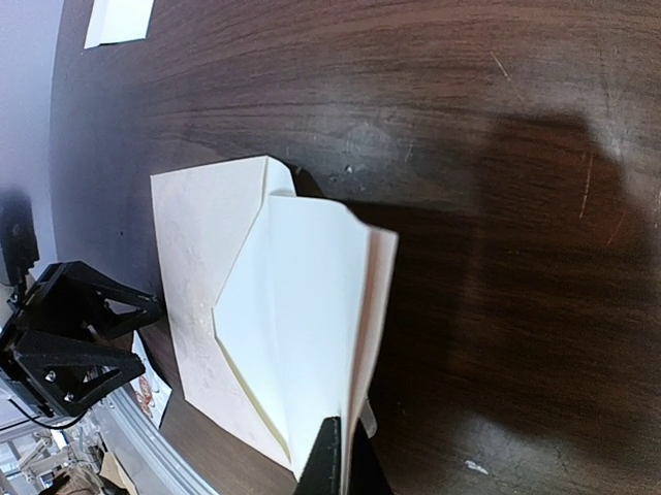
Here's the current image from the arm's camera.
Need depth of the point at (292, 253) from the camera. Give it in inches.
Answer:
Approximately 4.9 inches.
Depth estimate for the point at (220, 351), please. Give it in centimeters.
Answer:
About 17.7 centimeters.
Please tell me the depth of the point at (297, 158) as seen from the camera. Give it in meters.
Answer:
0.123 meters.
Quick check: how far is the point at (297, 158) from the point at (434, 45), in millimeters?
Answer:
That's roughly 61 millimeters.
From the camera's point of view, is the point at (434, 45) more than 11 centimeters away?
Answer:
nope
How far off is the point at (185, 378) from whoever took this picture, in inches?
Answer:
Depth: 8.6 inches.
